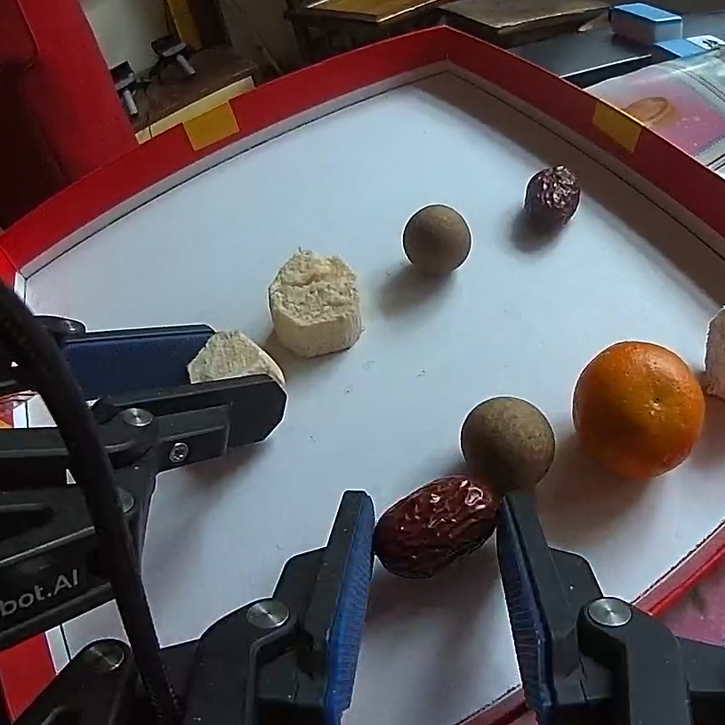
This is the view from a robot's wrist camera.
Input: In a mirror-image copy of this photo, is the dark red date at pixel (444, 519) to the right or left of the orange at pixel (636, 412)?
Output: right
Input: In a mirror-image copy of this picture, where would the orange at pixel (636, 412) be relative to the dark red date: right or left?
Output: left
